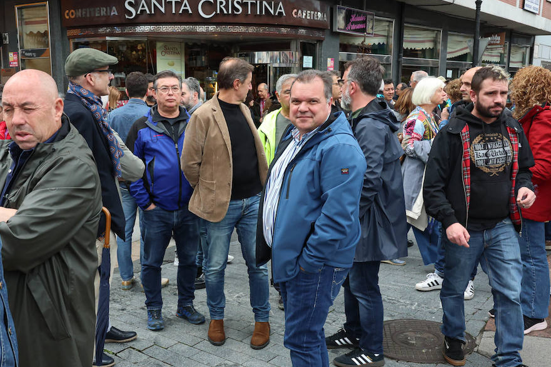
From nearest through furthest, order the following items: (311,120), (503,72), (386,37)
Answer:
1. (311,120)
2. (503,72)
3. (386,37)

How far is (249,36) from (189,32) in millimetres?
1637

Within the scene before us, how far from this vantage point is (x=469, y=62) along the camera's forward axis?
2195 centimetres

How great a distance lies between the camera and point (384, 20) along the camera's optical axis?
16744 millimetres

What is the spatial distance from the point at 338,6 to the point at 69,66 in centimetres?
1175

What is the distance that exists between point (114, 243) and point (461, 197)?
245cm

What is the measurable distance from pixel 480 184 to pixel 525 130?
1101 millimetres

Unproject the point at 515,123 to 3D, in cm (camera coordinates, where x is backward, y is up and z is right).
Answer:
(-401, 42, 167)

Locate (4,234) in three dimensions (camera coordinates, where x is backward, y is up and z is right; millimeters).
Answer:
(-1943, -191, -1011)

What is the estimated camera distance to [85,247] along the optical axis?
88.0 inches

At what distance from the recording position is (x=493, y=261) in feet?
12.9

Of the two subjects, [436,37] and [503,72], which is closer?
[503,72]

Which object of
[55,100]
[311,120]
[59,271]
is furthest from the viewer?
[311,120]

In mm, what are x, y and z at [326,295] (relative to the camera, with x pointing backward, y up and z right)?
(-3114, -633, 280)

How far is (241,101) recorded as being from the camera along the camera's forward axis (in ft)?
15.3

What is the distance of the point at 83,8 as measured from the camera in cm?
1247

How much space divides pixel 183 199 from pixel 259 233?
1.33 m

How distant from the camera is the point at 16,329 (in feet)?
6.63

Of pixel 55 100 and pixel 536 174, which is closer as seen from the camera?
pixel 55 100

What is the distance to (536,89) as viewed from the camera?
4539 millimetres

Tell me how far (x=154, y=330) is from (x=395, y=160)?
2.39 m

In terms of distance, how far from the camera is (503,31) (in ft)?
79.0

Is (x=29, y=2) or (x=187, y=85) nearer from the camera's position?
(x=187, y=85)
